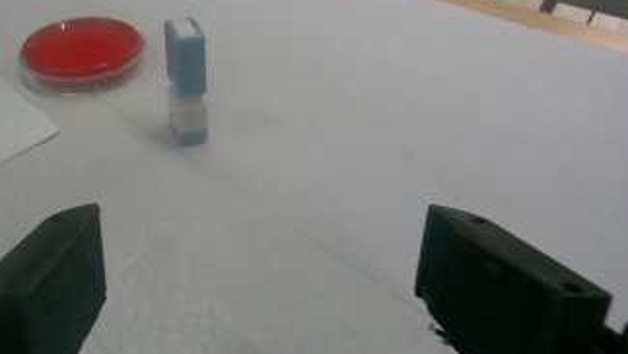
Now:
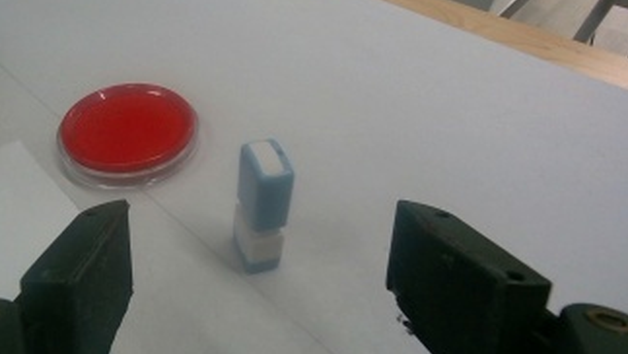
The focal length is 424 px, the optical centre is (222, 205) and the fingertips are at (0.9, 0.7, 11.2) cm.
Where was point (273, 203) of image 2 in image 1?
[192, 67]
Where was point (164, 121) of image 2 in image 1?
[114, 41]
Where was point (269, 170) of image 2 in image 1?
[184, 34]
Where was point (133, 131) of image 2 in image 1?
[86, 49]
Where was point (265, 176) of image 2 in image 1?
[179, 37]
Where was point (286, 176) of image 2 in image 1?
[198, 37]
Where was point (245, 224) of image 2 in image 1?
[173, 97]
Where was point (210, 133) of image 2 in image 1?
[156, 56]
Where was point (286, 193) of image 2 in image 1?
[201, 55]
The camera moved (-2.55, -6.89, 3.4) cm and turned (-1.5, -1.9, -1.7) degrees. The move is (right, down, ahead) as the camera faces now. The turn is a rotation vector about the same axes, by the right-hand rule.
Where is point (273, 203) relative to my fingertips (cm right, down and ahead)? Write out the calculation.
Same point in image 1: (192, 67)
Lens distortion: small
With the camera's turn undone = (192, 67) rotated by (1.5, 1.9, 1.7) degrees = (210, 54)
Parallax in y = 54 − 203 = -149 px
Pixels from centre = 54 − 205 = -151 px
Depth = (focal length × move down − pixels from centre × move ahead) ÷ parallax = (424 × (-6.89) − (-151) × 3.4) ÷ (-149) = (-2921.36 − (-513.4)) ÷ (-149) = -2407.96 ÷ (-149) = 16.2 cm
Right of the camera = (x − centre x) × depth ÷ focal length = (273 − 222) × 16.2 ÷ 424 = 1.9 cm
Down from the camera = (y − centre y) × depth ÷ focal length = (203 − 205) × 16.2 ÷ 424 = -0.1 cm
From the fingertips = (right, down, depth) − fingertips = (1.9, -0.1, 16.2) − (0.9, 0.7, 11.2) = (1.0, -0.8, 5.0) cm
Would the fingertips close on that exact spot? no
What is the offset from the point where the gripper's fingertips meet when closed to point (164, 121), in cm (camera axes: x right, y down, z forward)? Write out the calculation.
Same point in image 1: (114, 41)
Lens distortion: small
With the camera's turn undone = (114, 41) rotated by (1.5, 1.9, 1.7) degrees = (133, 26)
Parallax in y = 26 − 121 = -95 px
Pixels from centre = 26 − 205 = -179 px
Depth = (focal length × move down − pixels from centre × move ahead) ÷ parallax = (424 × (-6.89) − (-179) × 3.4) ÷ (-95) = (-2921.36 − (-608.6)) ÷ (-95) = -2312.76 ÷ (-95) = 24.3 cm
Right of the camera = (x − centre x) × depth ÷ focal length = (164 − 222) × 24.3 ÷ 424 = -3.3 cm
Down from the camera = (y − centre y) × depth ÷ focal length = (121 − 205) × 24.3 ÷ 424 = -4.8 cm
From the fingertips = (right, down, depth) − fingertips = (-3.3, -4.8, 24.3) − (0.9, 0.7, 11.2) = (-4.2, -5.5, 13.1) cm
Would the fingertips close on that exact spot? no
